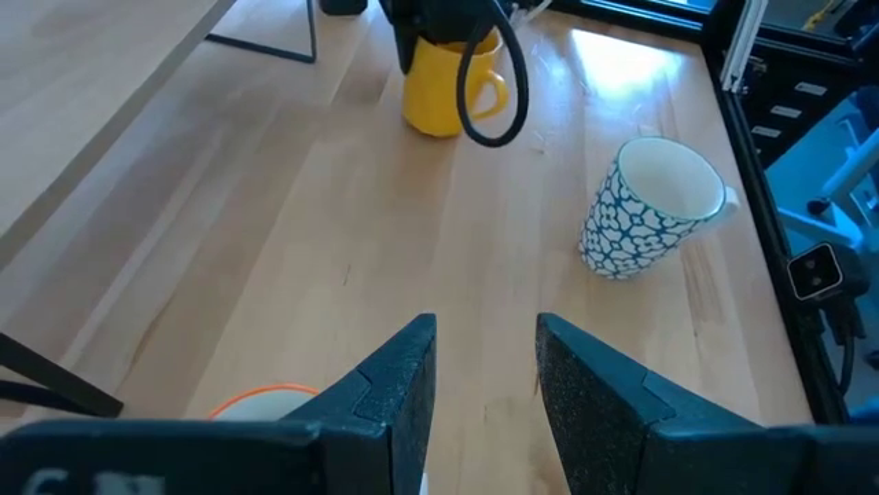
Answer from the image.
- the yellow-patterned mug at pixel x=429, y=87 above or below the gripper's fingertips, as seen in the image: Above
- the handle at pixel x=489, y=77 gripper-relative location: Right: 3 cm; up: 7 cm; forward: 34 cm
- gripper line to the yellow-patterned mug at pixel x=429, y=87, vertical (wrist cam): Up: 6 cm
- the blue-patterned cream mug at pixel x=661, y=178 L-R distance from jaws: Right: 17 cm
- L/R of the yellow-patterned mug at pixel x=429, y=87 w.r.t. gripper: Left
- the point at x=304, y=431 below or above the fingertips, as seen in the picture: Below
